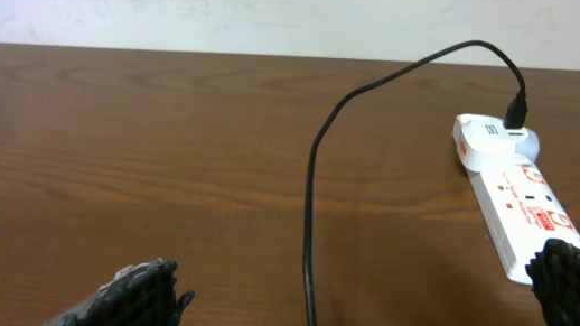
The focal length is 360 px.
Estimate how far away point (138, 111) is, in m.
0.450
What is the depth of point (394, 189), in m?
0.346
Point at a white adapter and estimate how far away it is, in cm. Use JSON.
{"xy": [523, 212], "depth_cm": 28.5}
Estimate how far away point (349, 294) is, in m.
0.257
